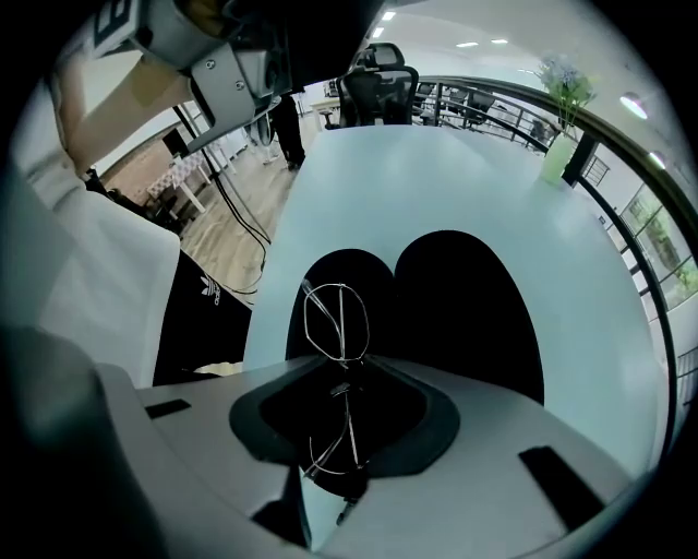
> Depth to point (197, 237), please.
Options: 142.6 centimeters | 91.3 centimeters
142.6 centimeters
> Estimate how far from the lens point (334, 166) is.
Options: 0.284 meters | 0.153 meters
0.284 meters
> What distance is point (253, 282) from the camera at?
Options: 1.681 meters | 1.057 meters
1.057 meters
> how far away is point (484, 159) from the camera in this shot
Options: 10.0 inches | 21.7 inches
10.0 inches
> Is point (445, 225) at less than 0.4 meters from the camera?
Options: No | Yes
Yes
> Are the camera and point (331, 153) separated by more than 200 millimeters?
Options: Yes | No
Yes
